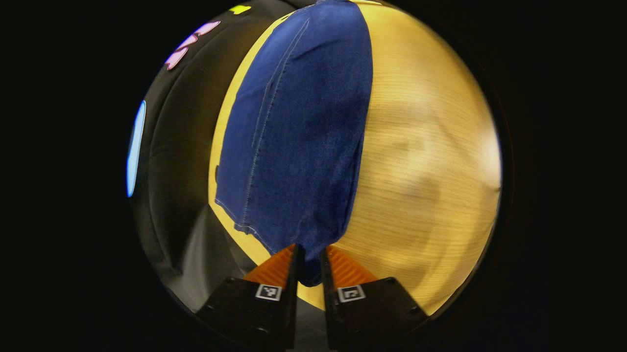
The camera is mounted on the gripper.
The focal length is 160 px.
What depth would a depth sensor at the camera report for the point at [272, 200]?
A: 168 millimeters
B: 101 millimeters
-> A
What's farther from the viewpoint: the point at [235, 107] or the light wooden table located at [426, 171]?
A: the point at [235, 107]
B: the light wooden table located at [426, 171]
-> A
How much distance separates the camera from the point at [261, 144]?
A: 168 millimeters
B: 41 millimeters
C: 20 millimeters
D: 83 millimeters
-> A
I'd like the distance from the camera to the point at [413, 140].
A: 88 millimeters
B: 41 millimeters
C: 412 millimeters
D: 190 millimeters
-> A
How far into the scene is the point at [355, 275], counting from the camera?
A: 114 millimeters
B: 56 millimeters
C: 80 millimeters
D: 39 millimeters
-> C
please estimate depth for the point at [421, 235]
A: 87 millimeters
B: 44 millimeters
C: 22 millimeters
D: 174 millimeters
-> A
